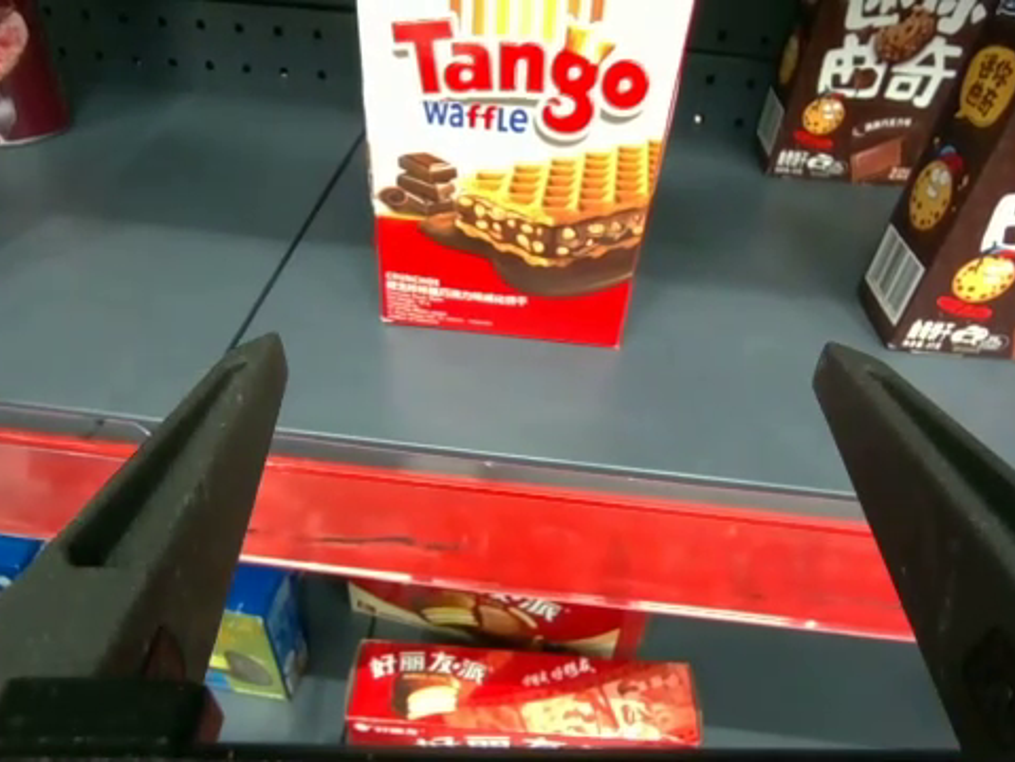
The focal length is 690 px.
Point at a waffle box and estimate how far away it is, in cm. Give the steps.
Location: (521, 157)
Edges: (371, 173), (658, 173)
Size in pixels = 658 - 371 = 287 px
Real size: about 9.6 cm
Depth = focal length * real size / size in pixels = 690 * 9.6 / 287 = 23.1 cm
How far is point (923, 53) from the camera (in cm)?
30.8
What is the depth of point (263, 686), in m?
0.563
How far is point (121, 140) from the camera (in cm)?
39.1
